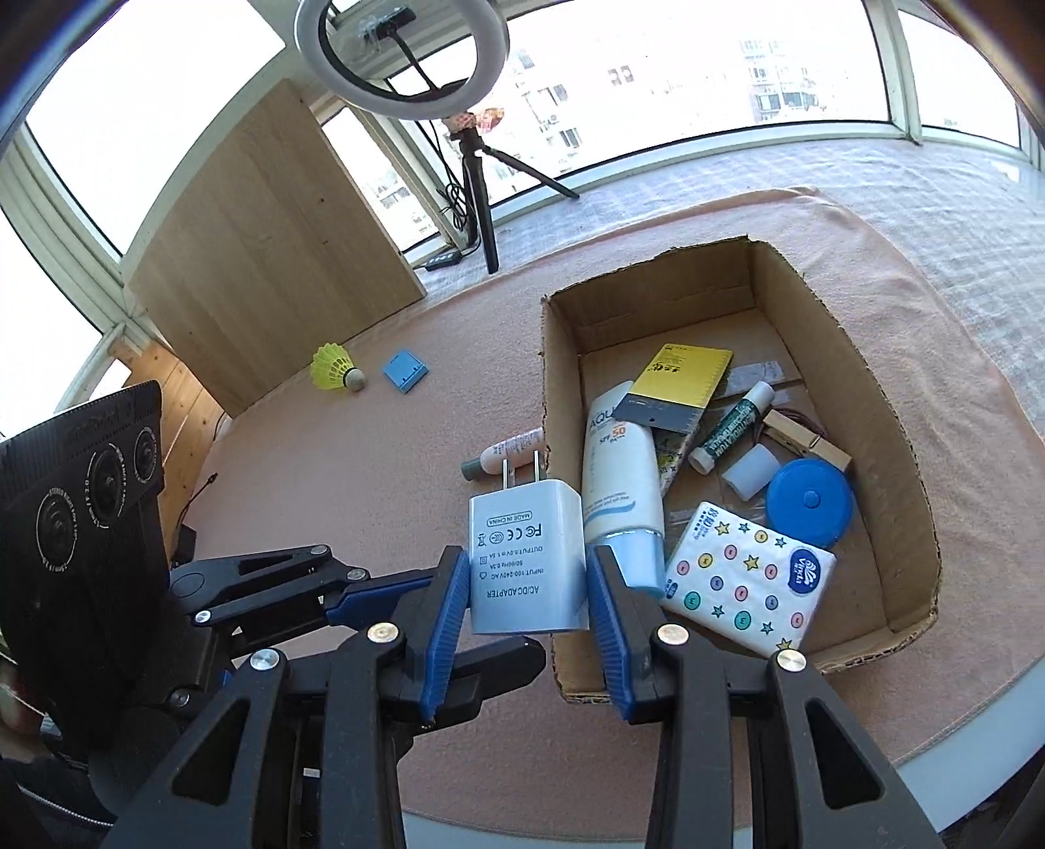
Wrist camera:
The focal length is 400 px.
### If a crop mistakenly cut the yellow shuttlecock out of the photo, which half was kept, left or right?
Right.

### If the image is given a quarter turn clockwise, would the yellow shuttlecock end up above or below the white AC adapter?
Above.

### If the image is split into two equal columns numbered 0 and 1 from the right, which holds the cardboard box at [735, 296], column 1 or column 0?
Column 0.

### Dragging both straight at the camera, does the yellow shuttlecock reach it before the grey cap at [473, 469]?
No.

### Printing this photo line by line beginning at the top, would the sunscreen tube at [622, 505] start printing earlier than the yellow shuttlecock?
No.

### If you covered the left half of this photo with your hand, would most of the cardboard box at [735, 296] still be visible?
Yes.

